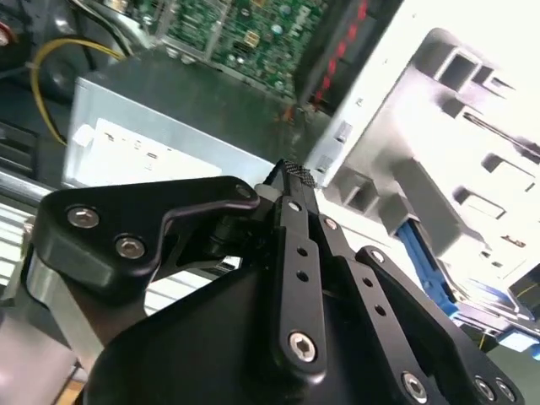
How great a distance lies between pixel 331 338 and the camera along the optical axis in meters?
0.08

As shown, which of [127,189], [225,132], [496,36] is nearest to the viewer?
[127,189]

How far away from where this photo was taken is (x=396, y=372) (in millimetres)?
67

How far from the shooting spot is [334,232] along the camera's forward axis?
12.0 cm

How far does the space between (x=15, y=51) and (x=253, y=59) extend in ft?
0.68

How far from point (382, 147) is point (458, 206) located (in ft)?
0.41

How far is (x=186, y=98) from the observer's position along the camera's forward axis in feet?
0.76

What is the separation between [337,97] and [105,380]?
0.559 ft

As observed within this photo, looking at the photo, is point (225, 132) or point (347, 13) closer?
point (347, 13)

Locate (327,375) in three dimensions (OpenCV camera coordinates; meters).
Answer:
(0.012, 0.035, 0.067)

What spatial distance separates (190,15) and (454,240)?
289 millimetres

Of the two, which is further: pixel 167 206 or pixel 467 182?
pixel 467 182

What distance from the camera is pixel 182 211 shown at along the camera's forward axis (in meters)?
0.09

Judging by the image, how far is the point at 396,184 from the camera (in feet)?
1.28

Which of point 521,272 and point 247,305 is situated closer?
point 247,305

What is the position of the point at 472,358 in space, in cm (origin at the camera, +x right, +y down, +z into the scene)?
(5.2, 4.0, 8.5)

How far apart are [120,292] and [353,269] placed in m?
0.06

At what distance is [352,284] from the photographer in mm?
90

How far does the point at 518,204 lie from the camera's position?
0.40 metres

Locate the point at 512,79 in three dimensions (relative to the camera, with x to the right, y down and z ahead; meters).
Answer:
(0.224, -0.111, 0.304)

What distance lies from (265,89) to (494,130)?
242mm

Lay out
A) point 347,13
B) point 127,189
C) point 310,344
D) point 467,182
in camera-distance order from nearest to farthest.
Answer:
point 310,344 → point 127,189 → point 347,13 → point 467,182

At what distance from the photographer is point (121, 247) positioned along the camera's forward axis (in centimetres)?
7.0
